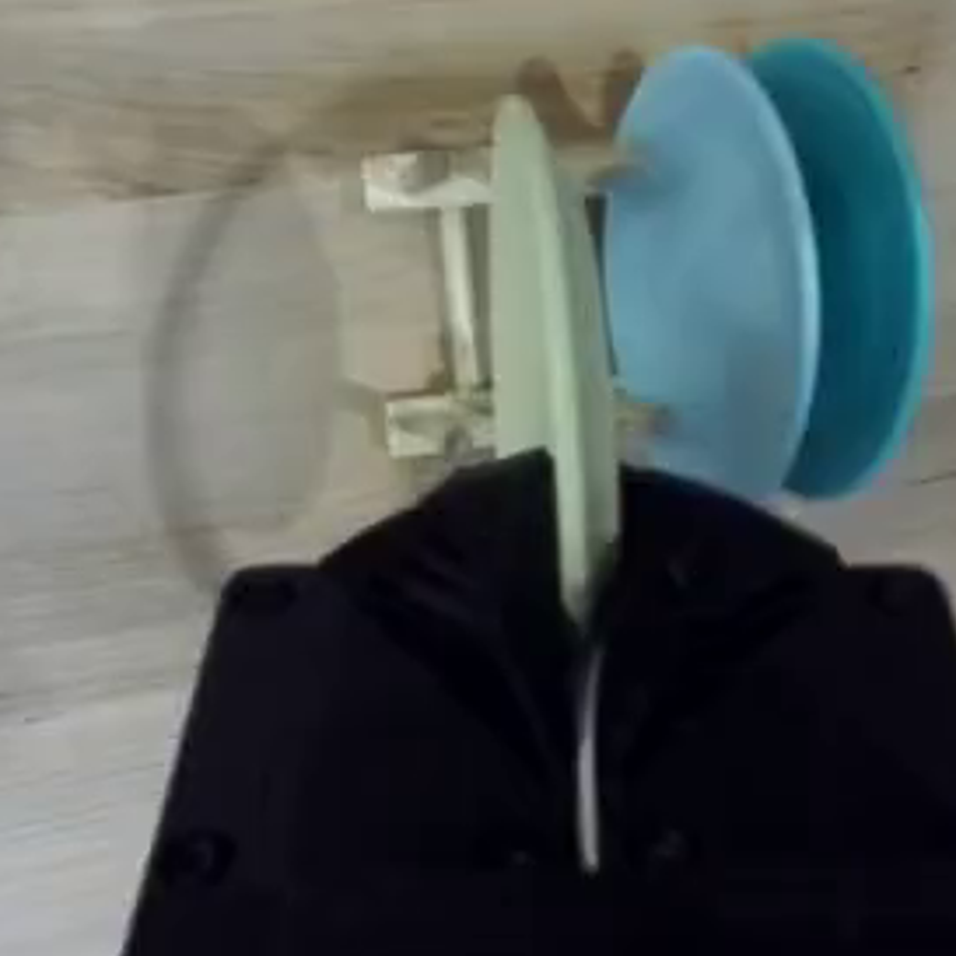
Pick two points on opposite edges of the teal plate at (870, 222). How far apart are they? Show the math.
Physical size ≈ 9.8 cm
Edge pixels: (829, 43), (868, 476)
Apparent size = √((868 - 829)² + (476 - 43)²) = 435 px
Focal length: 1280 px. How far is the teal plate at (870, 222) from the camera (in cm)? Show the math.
Depth = focal length · physical size / apparent size = 1280 · 9.8 / 435 = 28.8 cm
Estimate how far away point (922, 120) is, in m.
0.394
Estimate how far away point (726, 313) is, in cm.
31.0
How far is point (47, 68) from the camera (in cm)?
34.5
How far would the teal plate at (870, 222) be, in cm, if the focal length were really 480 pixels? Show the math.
Depth = focal length · physical size / apparent size = 480 · 9.8 / 435 = 10.8 cm
